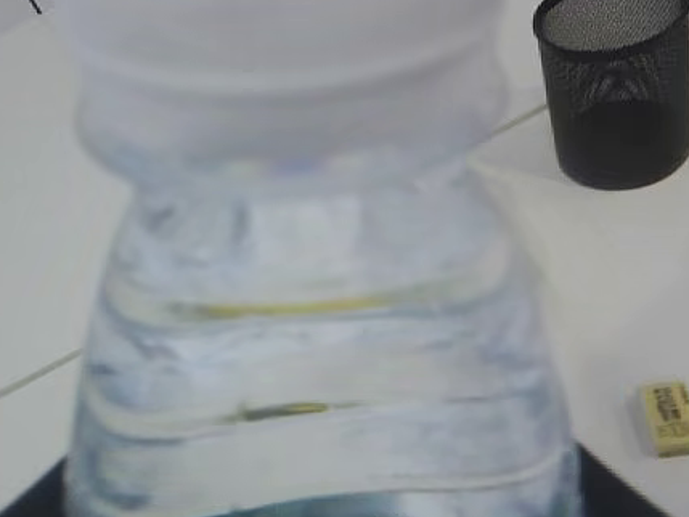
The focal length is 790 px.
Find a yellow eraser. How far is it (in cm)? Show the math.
Location: (673, 419)
Endpoints: (663, 382), (684, 455)
Size in the image = √((684 − 663)² + (455 − 382)²) = 76 px
Real size ≈ 3.4 cm
Depth = focal length × real size ÷ size in the image = 790 × 3.4 ÷ 76 = 35.3 cm
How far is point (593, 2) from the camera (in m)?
0.47
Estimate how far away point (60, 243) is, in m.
0.65
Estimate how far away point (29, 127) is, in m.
0.80
